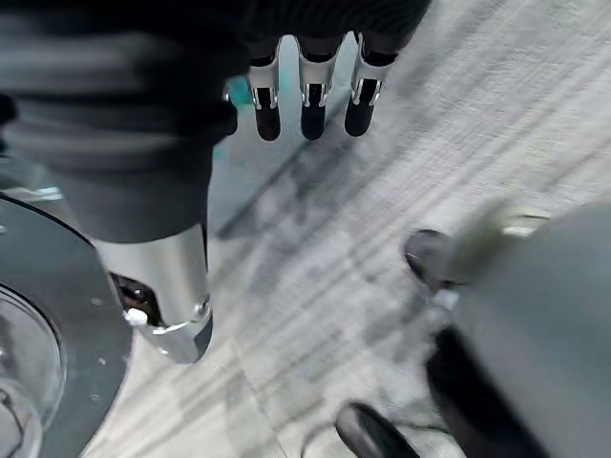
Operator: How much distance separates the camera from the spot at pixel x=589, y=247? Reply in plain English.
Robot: The spot at pixel x=589, y=247 sits about 147 mm away.
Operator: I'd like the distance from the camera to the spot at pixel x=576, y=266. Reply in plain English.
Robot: It's 147 mm away.
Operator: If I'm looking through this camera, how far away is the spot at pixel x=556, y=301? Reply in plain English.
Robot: Somewhere near 148 mm.
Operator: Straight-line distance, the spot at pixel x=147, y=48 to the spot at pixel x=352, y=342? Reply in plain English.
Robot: Best guess: 491 mm.
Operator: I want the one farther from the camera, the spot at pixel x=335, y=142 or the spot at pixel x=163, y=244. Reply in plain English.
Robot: Probably the spot at pixel x=335, y=142.
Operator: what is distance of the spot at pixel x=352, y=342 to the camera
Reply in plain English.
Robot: The camera is 483 mm from the spot at pixel x=352, y=342.
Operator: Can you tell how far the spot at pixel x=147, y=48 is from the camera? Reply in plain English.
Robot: Roughly 44 mm from the viewpoint.
